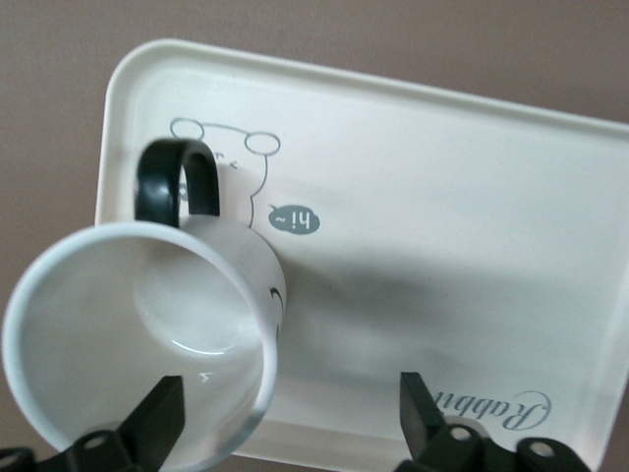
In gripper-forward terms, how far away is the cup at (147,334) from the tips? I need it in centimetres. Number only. 3.7
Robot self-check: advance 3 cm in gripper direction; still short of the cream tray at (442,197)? yes
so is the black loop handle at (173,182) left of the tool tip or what yes
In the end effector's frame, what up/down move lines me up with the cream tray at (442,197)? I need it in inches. 3.2 up
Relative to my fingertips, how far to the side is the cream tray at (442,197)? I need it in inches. 3.1 right
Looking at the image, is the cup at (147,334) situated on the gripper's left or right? left
